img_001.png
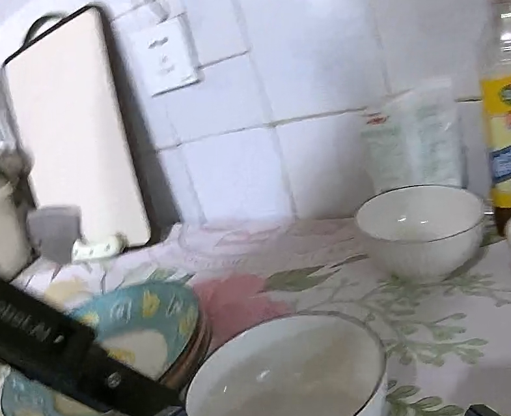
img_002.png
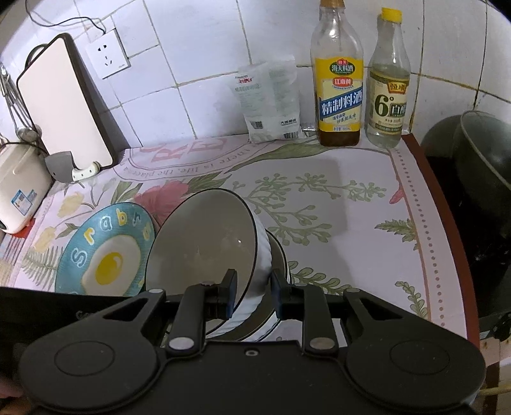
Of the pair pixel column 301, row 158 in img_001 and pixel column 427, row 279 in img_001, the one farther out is pixel column 301, row 158 in img_001.
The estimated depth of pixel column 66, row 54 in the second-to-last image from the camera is 26 inches.
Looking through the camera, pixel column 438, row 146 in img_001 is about 18 inches away.
